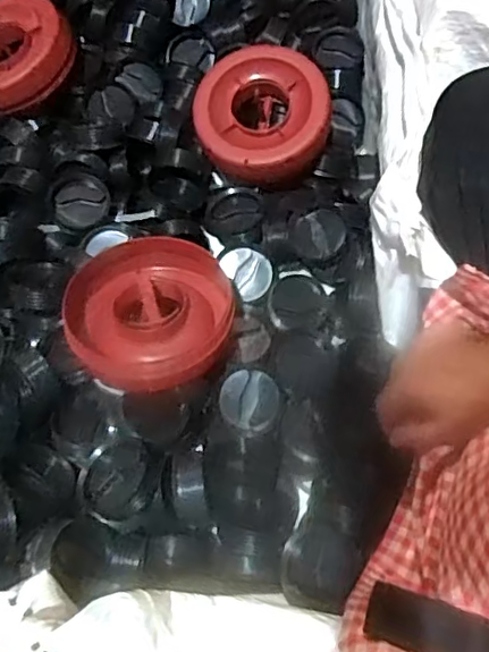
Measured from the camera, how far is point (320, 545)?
22.70 inches

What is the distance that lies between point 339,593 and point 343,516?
0.223 ft

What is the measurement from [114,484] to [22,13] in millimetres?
581

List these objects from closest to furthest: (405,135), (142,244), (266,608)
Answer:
1. (266,608)
2. (405,135)
3. (142,244)

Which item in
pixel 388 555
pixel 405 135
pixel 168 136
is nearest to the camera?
pixel 388 555

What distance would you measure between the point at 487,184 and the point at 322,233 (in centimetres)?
23.8

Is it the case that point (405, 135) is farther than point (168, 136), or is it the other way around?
point (168, 136)

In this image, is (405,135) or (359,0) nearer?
(405,135)

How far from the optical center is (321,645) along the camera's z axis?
450 mm

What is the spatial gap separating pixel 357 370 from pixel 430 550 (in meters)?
0.228

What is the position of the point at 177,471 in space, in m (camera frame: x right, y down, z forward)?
(-0.061, 0.132, 0.591)

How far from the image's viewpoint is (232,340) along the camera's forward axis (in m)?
0.661

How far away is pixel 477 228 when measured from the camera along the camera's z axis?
486 mm

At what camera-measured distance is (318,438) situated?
63.2 centimetres

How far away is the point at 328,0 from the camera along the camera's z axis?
822mm

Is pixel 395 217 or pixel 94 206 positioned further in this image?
pixel 94 206

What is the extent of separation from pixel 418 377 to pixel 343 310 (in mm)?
206

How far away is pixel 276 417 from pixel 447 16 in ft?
1.401

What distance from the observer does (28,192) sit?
0.719 metres

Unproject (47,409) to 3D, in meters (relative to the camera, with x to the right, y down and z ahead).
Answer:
(-0.194, 0.082, 0.629)

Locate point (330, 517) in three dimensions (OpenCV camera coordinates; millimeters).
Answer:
(79, 175, 594)

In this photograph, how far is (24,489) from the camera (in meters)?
0.570

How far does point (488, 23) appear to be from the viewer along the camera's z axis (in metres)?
0.577
